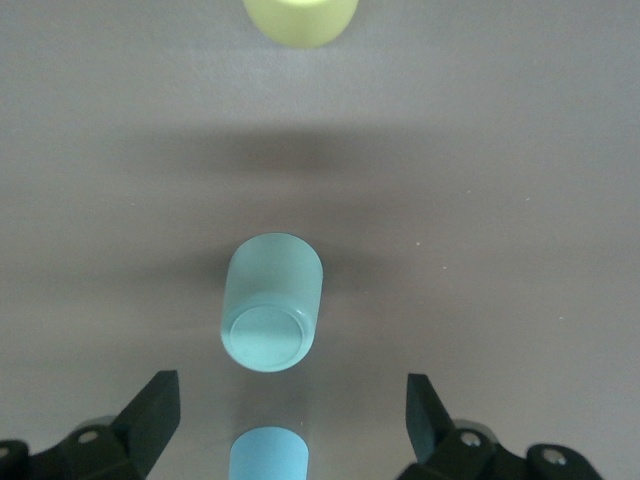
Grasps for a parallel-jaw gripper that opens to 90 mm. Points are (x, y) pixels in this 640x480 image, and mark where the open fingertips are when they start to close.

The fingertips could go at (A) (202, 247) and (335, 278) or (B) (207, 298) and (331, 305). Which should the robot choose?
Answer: B

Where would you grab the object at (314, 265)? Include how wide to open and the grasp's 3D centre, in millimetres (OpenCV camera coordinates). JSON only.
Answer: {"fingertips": [[208, 298], [329, 308]], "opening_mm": 80, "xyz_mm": [-35, 41, 256]}

